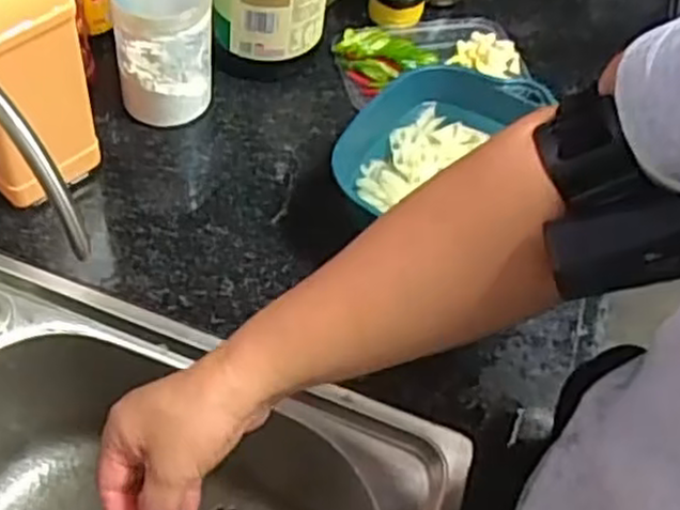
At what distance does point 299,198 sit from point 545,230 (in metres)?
0.317

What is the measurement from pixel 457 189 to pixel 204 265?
0.269m

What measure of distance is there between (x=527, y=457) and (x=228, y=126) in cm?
36.4

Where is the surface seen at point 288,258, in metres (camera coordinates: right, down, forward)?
(-0.045, 0.002, 0.616)

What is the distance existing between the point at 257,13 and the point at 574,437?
0.446 m

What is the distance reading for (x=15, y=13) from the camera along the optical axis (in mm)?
484

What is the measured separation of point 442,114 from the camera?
663 millimetres

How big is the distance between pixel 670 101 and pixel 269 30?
42.9 cm

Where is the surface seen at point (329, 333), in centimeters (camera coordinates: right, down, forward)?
(-0.8, 3.9, 39.7)

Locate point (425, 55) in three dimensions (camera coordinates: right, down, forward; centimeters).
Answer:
(7.3, -19.0, 76.1)

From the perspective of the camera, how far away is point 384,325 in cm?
39.3

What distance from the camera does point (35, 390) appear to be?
60.6cm

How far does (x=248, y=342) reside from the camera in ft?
1.339

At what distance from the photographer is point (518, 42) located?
817 millimetres

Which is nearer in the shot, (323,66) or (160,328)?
(160,328)

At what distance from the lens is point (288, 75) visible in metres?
0.742

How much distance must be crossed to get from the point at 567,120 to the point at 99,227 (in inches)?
14.87

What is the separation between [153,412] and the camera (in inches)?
16.33

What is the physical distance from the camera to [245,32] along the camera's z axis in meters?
0.692
